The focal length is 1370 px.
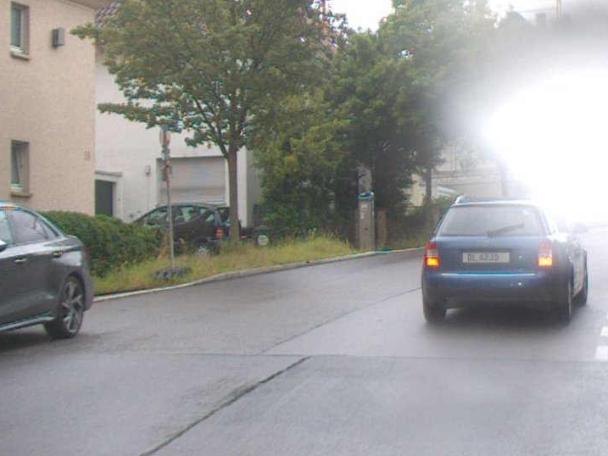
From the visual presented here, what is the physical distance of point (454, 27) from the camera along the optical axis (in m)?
39.2

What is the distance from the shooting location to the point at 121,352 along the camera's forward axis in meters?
13.0

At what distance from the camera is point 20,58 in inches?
1228

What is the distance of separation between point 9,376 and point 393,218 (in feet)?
116

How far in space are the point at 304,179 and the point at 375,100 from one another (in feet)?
9.82

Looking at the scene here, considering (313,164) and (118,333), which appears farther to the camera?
(313,164)

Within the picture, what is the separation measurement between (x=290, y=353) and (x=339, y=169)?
2866cm

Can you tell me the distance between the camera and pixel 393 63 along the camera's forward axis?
38.4 metres

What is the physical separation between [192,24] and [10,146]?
4963mm

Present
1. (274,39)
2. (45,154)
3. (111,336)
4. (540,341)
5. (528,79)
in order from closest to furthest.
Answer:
(540,341), (111,336), (274,39), (45,154), (528,79)

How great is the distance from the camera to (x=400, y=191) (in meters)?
46.7

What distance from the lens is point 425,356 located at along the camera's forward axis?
12365mm

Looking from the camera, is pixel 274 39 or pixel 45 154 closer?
pixel 274 39

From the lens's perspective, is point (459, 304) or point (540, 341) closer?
point (540, 341)

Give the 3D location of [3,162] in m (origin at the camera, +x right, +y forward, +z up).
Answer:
(-6.47, 30.59, 1.37)

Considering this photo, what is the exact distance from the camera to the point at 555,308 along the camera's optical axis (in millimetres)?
15173

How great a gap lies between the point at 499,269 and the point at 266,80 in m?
13.3

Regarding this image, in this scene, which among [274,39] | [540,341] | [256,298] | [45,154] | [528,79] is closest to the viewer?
[540,341]

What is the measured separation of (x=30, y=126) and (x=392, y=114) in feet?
37.7

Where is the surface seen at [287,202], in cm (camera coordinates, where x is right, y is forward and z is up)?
(-46, 3953, 71)

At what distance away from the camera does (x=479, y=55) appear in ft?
130

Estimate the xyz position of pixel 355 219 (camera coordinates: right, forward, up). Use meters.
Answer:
(1.64, 43.69, 0.25)

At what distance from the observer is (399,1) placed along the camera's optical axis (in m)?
41.6
